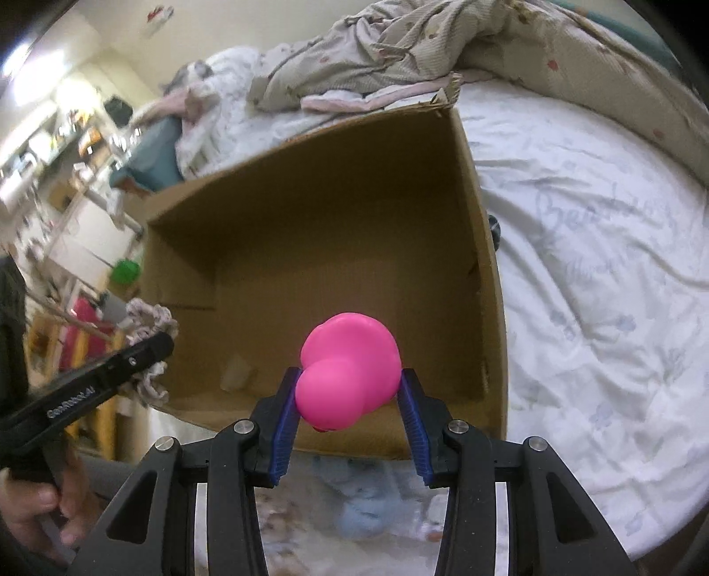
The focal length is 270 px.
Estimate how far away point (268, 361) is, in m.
0.261
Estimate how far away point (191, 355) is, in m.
0.253
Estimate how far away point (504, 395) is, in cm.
10.4
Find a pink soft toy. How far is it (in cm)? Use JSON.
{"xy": [350, 372], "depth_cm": 9.8}
